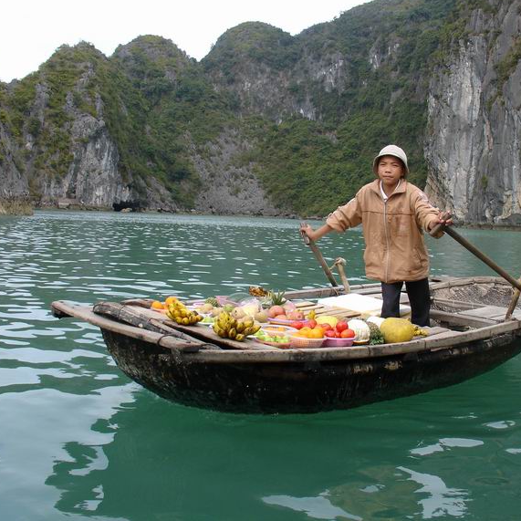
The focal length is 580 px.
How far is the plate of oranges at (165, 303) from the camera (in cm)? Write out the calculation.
Edge pixels: (150, 307), (179, 300)
Real size ≈ 26.6 cm
Size in pixels = √((179 − 150)² + (307 − 300)²) = 30 px
Depth = focal length × real size / size in pixels = 580 × 26.6 / 30 = 514.3 cm
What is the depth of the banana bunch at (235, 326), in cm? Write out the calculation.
Edge pixels: (213, 320), (258, 330)
Real size ≈ 34.7 cm
Size in pixels = √((258 − 213)² + (330 − 320)²) = 46 px
Depth = focal length × real size / size in pixels = 580 × 34.7 / 46 = 437.5 cm
